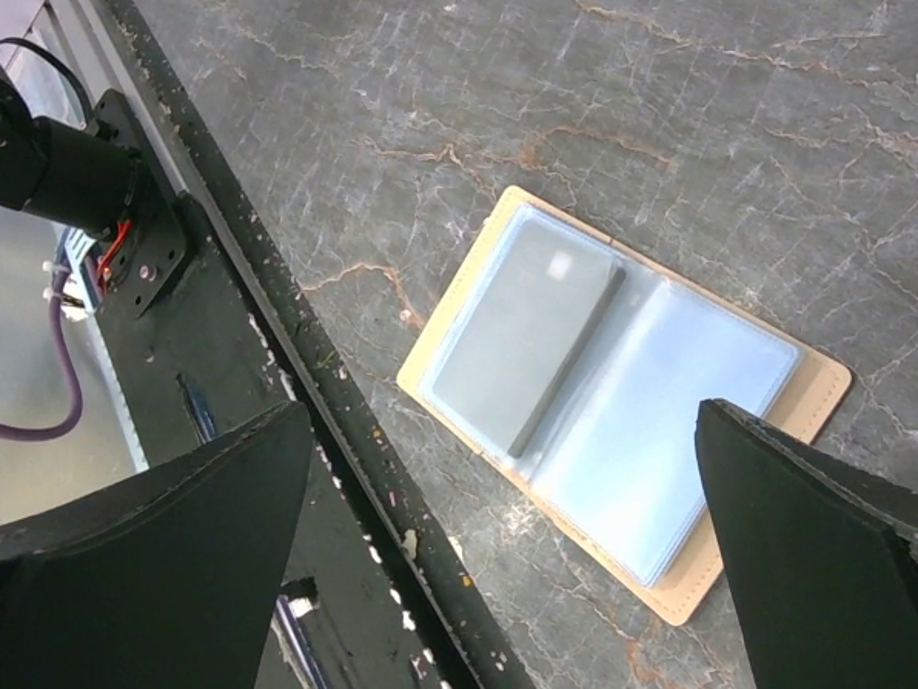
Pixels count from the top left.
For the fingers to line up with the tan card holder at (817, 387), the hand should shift 10.2 centimetres right.
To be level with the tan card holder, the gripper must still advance 4.3 centimetres.
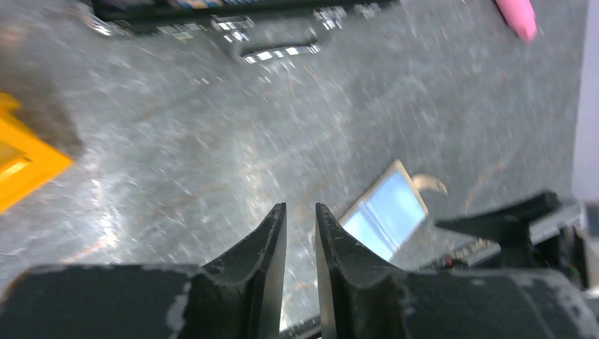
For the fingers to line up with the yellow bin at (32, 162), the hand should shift 17.5 centimetres left.
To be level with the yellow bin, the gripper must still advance 4.9 centimetres.
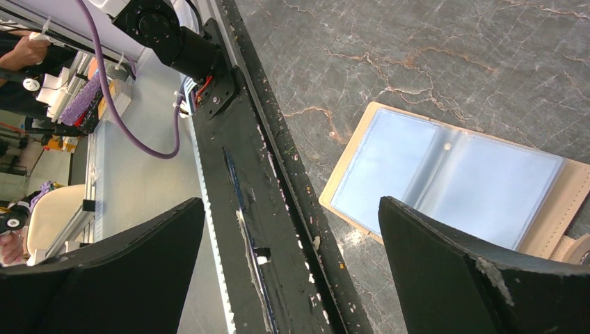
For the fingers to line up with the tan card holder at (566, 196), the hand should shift 15.8 centimetres right.
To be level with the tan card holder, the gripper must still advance 1.4 centimetres.
